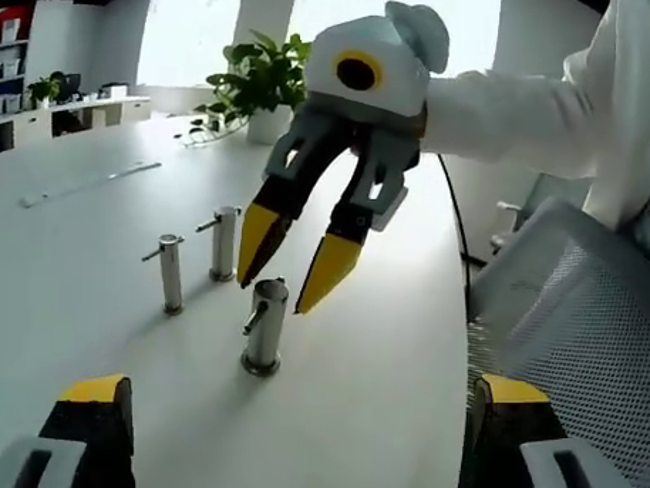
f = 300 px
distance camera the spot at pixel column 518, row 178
2024 millimetres, roughly.
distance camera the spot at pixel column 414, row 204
624 millimetres, roughly.
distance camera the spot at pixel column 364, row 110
174 millimetres, roughly.
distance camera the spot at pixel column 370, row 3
1955 millimetres, roughly.
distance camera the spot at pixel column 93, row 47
3122 millimetres, roughly.
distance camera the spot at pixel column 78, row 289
193 millimetres, roughly.
